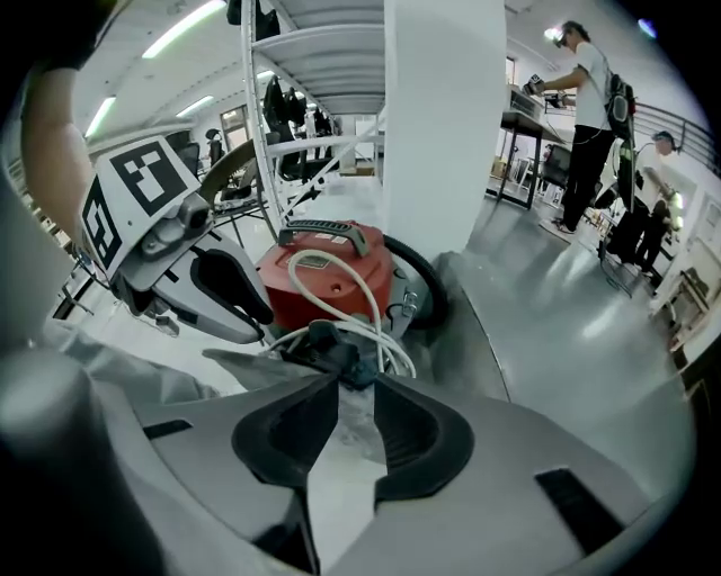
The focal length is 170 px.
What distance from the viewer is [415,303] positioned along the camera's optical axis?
0.322m

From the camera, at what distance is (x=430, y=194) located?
1.231ft

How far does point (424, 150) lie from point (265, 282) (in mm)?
417

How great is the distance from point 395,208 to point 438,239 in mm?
163

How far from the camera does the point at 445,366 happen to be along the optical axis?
44.4cm

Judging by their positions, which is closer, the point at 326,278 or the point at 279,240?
the point at 326,278

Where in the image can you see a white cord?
(338,281)

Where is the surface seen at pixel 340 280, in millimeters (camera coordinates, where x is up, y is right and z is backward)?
(10, -21, -206)

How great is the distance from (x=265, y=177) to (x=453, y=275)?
72.7 centimetres

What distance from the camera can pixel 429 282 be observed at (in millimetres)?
423

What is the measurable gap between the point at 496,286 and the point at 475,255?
14.3cm

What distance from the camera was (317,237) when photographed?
295 millimetres

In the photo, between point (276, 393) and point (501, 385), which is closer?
point (276, 393)

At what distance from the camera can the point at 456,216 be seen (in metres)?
0.410

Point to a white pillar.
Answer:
(439,124)

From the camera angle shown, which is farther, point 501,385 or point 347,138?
point 347,138

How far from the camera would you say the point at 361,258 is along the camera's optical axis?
0.243 meters

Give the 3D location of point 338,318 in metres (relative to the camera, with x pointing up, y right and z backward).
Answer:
(-0.036, -0.023, -0.200)

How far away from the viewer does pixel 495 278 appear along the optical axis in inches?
16.40
